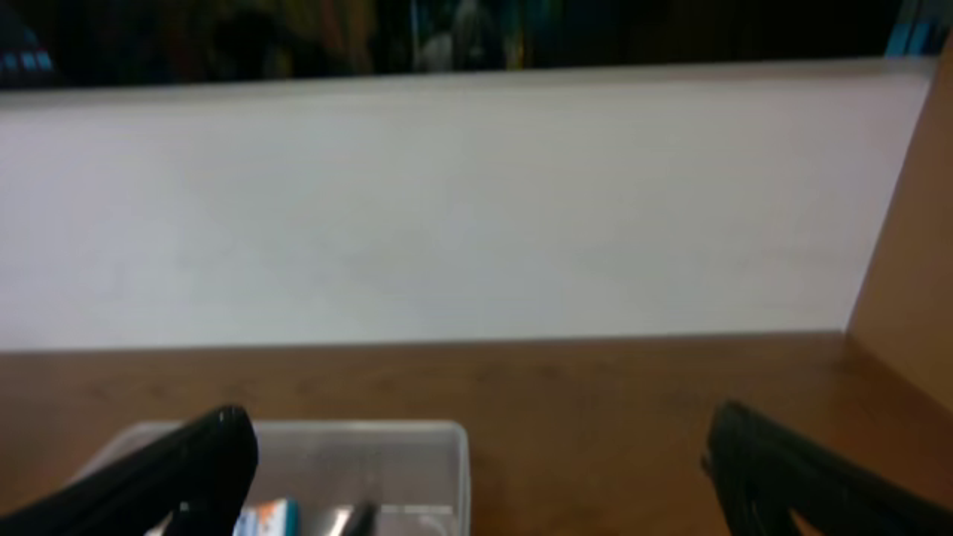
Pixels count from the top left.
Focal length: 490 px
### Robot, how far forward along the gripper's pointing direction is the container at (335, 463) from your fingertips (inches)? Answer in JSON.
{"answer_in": 10.0}

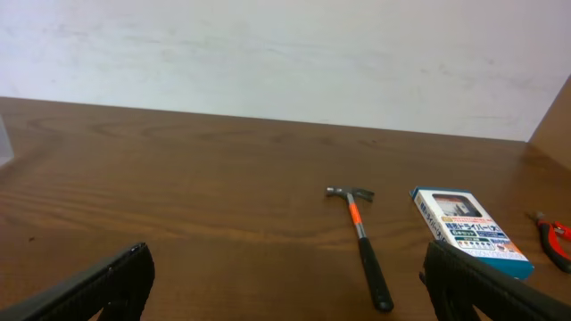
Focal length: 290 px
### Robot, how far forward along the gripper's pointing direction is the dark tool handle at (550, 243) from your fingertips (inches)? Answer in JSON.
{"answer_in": 8.0}

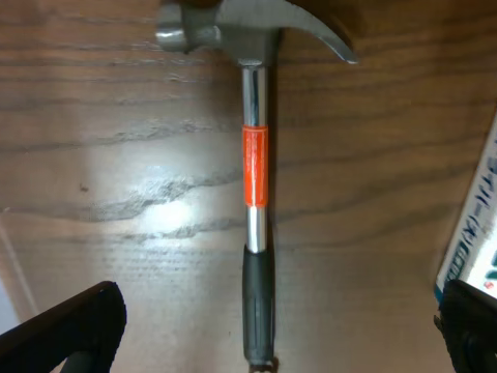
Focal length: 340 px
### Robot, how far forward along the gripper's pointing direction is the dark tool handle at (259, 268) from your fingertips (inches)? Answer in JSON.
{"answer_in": 2.3}

